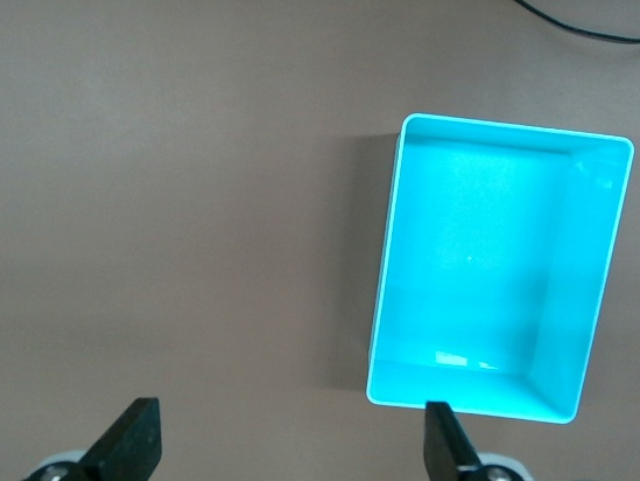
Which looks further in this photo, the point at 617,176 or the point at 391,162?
the point at 391,162

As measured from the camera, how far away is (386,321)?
1.948ft

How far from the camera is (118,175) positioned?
575 mm

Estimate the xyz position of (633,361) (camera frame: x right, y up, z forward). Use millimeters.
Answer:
(421, -162, 591)

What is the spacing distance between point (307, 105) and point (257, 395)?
38.8 cm

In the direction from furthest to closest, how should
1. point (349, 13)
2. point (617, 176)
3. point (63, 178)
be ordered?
1. point (63, 178)
2. point (349, 13)
3. point (617, 176)

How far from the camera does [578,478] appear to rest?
62.0cm

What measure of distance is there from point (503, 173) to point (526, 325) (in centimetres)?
20.2

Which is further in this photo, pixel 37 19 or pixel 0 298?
pixel 0 298

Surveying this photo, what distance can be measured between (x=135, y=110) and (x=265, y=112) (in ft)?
0.53

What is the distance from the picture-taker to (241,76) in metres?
0.55

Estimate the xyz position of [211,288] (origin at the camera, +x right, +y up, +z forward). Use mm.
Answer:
(-142, -64, 594)

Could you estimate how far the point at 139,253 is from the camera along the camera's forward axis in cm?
59.0

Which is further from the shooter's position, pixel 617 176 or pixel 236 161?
pixel 236 161

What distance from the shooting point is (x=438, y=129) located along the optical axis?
0.49 metres

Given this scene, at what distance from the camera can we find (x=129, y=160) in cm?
57.2

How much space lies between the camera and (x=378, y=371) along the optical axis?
57.4 cm

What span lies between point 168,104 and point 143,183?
0.10 meters

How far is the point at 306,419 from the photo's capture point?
61.8cm

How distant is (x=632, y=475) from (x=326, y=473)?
42.9 cm

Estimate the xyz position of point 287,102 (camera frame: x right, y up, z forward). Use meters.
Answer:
(-0.040, 0.169, 0.555)

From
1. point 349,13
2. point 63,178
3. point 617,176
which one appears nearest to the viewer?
point 617,176

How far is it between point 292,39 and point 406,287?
33.9cm
